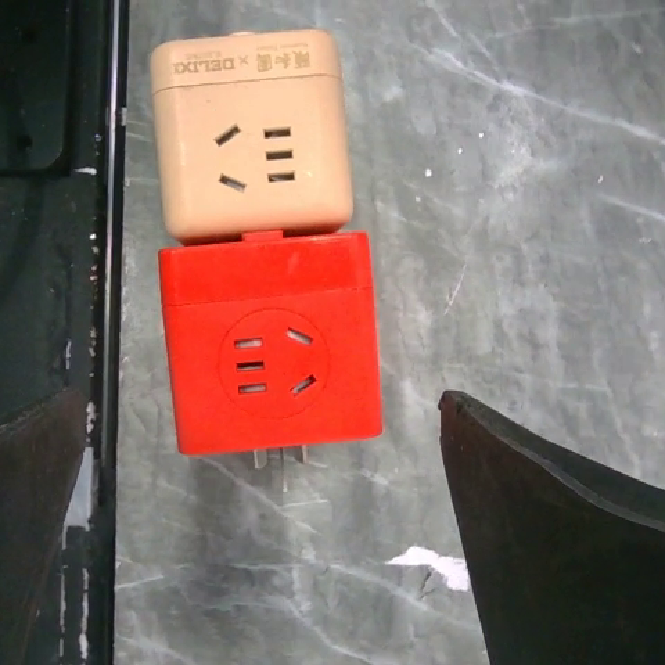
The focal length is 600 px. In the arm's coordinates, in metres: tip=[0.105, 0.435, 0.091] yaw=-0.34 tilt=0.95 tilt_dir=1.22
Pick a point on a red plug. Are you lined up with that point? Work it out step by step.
Red plug: pixel (269, 294)
Going straight down, the gripper lands at: (260, 401)
Error right in the image ≈ 0.002 m
Error up in the image ≈ 0.029 m
Image right, in the arm's axes = (cos(yaw), sin(yaw)) = (cos(-0.34), sin(-0.34)) = (0.943, -0.333)
Image up, in the arm's axes = (-sin(yaw), cos(yaw)) = (0.333, 0.943)
Move = error right * image right + error up * image up = 0.002 * (0.943, -0.333) + 0.029 * (0.333, 0.943) = (0.012, 0.027) m
Goal = tip + move = (0.105, 0.435) + (0.012, 0.027) = (0.117, 0.462) m
Length of the move = sqrt(0.012^2 + 0.027^2) = 0.030 m
Lined up (within 0.02 m)? 0.030 >= 0.02, so no
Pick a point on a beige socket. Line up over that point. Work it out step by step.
Beige socket: pixel (248, 93)
Going straight down, the gripper lands at: (260, 401)
Error right in the image ≈ -0.004 m
Error up in the image ≈ 0.088 m
Image right, in the arm's axes = (cos(yaw), sin(yaw)) = (cos(-0.34), sin(-0.34)) = (0.943, -0.333)
Image up, in the arm's axes = (-sin(yaw), cos(yaw)) = (0.333, 0.943)
Move = error right * image right + error up * image up = -0.004 * (0.943, -0.333) + 0.088 * (0.333, 0.943) = (0.026, 0.084) m
Goal = tip + move = (0.105, 0.435) + (0.026, 0.084) = (0.131, 0.519) m
Length of the move = sqrt(0.026^2 + 0.084^2) = 0.088 m
Already lined up (within 0.02 m)? 0.088 >= 0.02, so no
